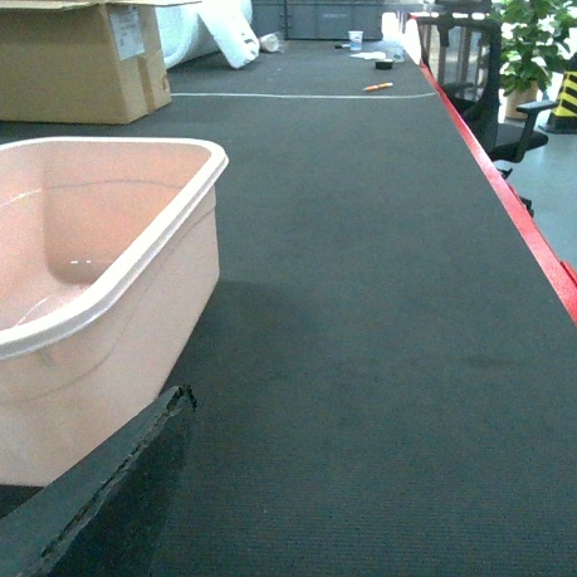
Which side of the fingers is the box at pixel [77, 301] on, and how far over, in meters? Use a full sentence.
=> The side-to-side move that centers the gripper on the box at pixel [77, 301] is 0.145 m left.
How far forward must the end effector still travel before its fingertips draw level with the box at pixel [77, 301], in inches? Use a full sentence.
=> The fingertips would draw level with the box at pixel [77, 301] after a forward move of 5.3 in.
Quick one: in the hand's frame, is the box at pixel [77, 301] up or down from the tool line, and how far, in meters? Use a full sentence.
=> The up/down offset of the box at pixel [77, 301] from the tool axis, in the gripper's own frame, is 0.063 m down.
